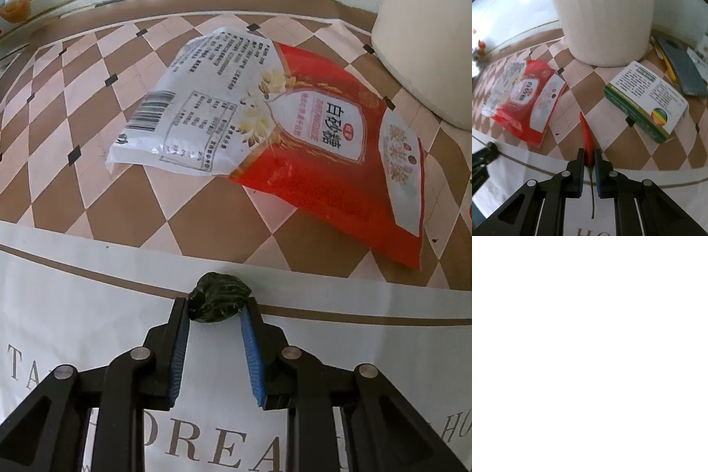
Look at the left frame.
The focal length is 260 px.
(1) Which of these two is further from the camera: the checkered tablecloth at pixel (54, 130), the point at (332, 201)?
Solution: Farther: the checkered tablecloth at pixel (54, 130)
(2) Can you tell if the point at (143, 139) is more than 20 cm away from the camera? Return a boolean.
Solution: False
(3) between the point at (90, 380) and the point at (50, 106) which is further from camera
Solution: The point at (50, 106), it's more distant.
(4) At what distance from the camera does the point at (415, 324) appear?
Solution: It's roughly 11.9 cm from the lens.
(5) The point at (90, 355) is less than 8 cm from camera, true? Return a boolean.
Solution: False
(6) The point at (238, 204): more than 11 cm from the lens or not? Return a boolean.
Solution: True
